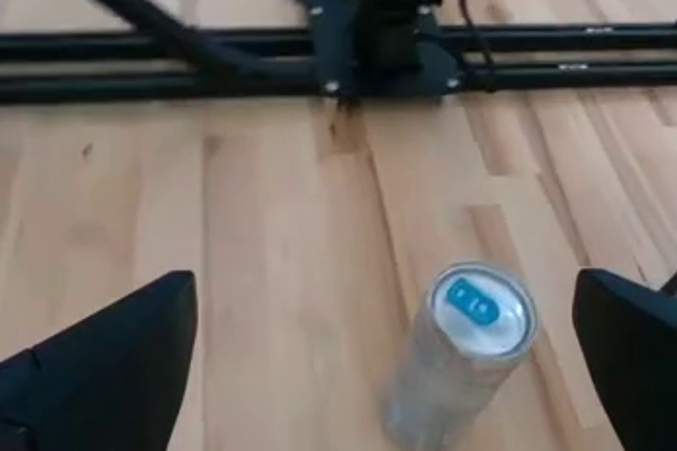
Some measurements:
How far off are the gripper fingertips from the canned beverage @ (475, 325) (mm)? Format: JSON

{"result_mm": 184}

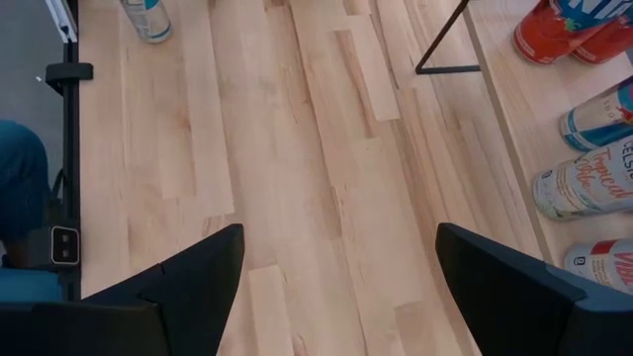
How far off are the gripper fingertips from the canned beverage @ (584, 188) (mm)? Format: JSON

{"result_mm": 277}

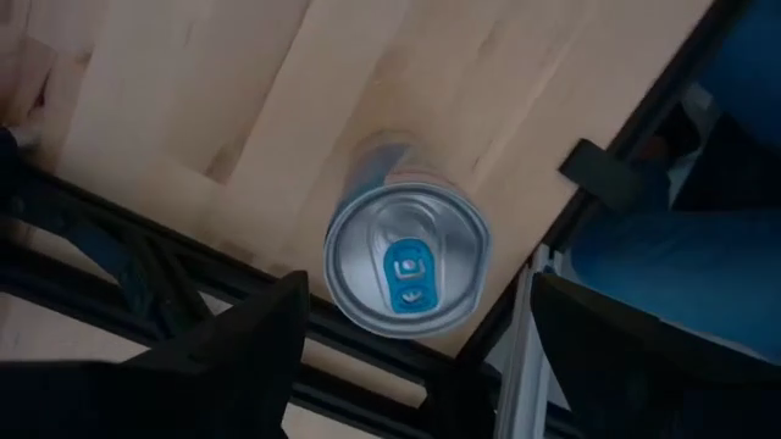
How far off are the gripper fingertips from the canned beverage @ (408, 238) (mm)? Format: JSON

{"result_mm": 20}

